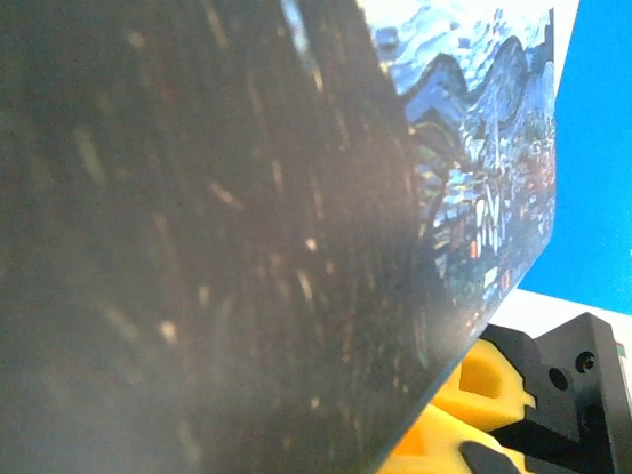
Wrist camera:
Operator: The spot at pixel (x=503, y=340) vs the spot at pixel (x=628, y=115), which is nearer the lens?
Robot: the spot at pixel (x=503, y=340)
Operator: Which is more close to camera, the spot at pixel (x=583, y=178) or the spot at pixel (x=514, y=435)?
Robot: the spot at pixel (x=514, y=435)
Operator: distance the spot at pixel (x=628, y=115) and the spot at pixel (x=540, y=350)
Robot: 522 millimetres
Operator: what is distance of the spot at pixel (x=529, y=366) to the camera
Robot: 120 millimetres
